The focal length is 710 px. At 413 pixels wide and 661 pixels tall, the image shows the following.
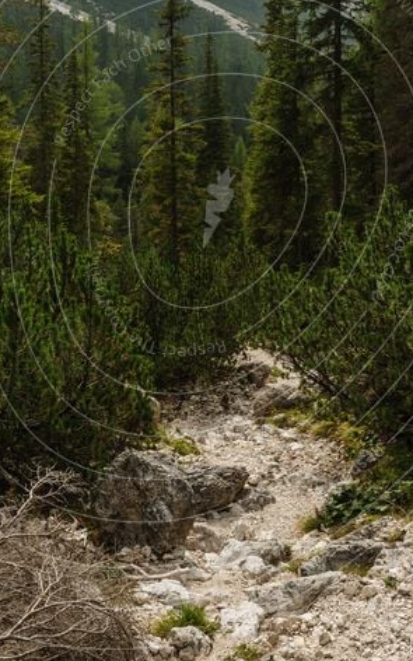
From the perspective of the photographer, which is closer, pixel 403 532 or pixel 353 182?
pixel 403 532

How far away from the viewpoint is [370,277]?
33.5 ft

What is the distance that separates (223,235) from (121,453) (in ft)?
113

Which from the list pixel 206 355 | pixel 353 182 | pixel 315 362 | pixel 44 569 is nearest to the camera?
pixel 44 569

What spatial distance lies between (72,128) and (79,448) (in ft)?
101

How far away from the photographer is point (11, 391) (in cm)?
877

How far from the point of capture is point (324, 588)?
22.1 ft

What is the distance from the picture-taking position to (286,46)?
1214 inches

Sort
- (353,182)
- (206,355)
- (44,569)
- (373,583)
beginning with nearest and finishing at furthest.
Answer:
(44,569)
(373,583)
(206,355)
(353,182)

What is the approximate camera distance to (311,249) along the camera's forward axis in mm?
30896

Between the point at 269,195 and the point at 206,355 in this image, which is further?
the point at 269,195

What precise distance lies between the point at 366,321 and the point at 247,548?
3520 mm

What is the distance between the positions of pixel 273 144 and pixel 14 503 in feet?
87.5

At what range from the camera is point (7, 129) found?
70.7 feet

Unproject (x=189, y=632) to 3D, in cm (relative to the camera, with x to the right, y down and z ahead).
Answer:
(-13, 239, 598)

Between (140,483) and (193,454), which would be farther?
(193,454)

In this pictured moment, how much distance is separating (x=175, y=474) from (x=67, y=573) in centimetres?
407

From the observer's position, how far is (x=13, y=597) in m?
5.24

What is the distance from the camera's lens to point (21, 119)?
52217 millimetres

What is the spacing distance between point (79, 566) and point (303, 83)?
26.8 m

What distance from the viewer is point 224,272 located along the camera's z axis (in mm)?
19472

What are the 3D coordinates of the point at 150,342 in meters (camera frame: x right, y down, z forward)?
(-1.33, 0.25, 17.01)

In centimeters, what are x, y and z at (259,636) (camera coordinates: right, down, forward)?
(44, 249, 614)
